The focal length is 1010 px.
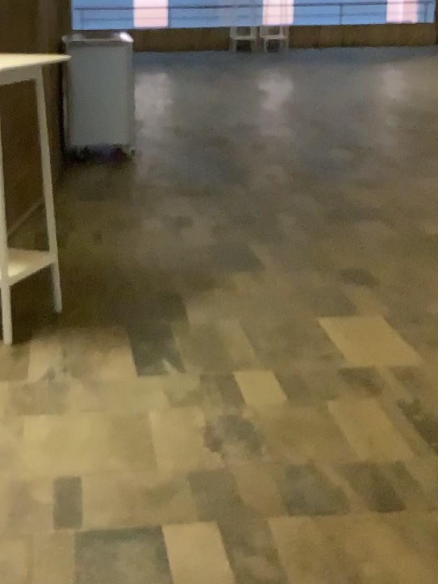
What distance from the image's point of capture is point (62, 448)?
3339mm

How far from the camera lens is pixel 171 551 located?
2772 millimetres

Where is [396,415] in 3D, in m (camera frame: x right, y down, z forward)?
(0.61, 0.42, 3.61)

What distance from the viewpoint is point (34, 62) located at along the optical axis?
4.24 metres

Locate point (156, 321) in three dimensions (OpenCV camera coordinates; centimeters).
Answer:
(-27, 13, 450)

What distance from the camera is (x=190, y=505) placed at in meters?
3.01

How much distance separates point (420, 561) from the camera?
9.07 ft

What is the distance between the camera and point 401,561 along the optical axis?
2.76 metres

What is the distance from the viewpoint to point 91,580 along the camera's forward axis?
2640 mm

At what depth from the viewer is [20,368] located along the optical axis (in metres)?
3.97

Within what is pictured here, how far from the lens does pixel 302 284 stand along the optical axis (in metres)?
4.99
